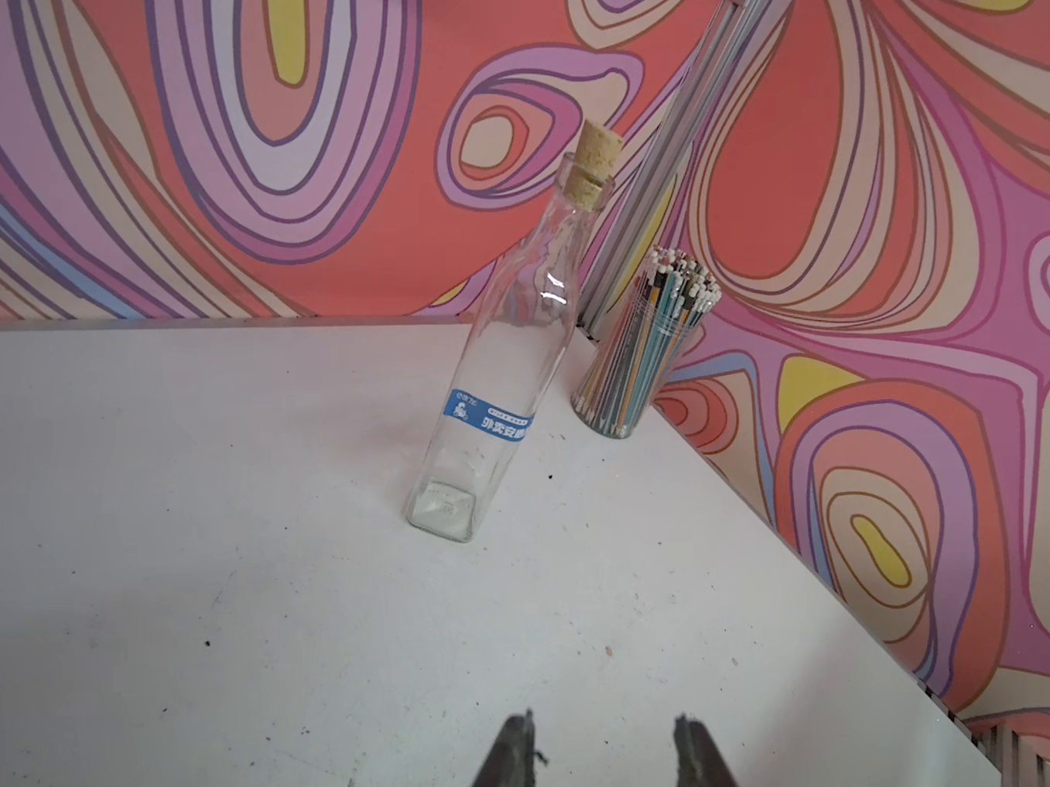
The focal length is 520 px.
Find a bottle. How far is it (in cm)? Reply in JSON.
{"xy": [529, 302], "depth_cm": 29.4}
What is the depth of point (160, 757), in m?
0.234
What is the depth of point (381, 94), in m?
0.441
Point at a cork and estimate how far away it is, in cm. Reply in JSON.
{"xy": [596, 155], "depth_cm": 25.9}
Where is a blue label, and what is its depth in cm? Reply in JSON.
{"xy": [478, 412], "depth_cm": 32.1}
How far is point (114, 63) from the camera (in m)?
0.326
